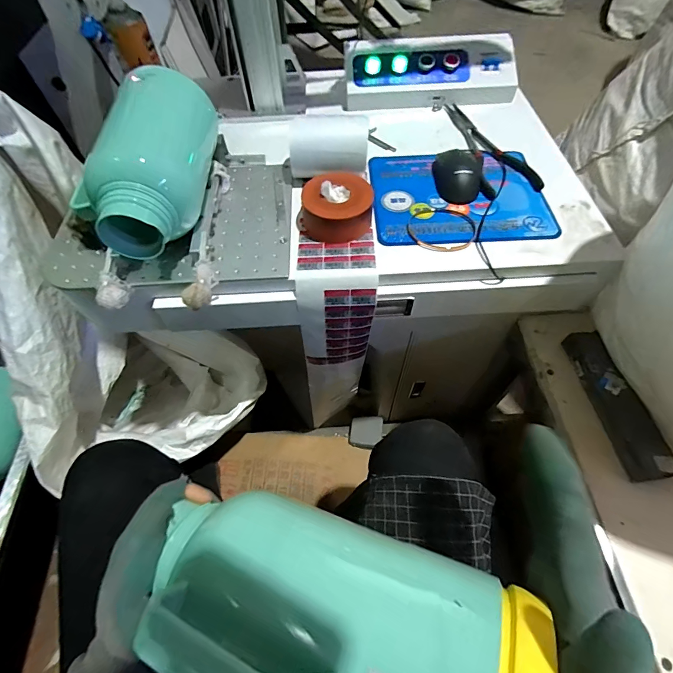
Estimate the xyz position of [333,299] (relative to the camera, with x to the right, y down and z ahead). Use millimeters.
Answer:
(-4, -50, 496)

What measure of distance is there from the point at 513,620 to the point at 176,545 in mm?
224

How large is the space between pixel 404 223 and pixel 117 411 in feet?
3.121

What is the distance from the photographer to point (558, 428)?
491 millimetres

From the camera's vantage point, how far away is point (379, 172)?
585 mm

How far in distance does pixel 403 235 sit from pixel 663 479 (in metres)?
0.434

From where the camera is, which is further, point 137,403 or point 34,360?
point 137,403

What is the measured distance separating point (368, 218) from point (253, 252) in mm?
171

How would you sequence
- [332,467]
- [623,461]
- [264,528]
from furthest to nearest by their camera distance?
[332,467]
[623,461]
[264,528]

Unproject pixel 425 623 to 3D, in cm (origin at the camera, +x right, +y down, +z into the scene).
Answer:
(4.8, 15.5, 19.7)

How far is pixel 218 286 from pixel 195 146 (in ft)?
0.621

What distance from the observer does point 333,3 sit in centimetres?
166.3

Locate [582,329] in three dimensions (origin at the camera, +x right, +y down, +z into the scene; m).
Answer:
(0.361, -0.011, 0.534)

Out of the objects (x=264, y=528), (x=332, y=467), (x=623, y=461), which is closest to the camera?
(x=264, y=528)

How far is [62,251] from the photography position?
1.637 feet

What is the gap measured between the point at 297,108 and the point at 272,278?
0.408m

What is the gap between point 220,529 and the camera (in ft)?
0.839

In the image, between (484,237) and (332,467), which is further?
(332,467)

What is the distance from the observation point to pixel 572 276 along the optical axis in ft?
1.642

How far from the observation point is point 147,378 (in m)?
1.107

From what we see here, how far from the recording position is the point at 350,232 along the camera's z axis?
51.9cm

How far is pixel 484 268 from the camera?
1.574ft
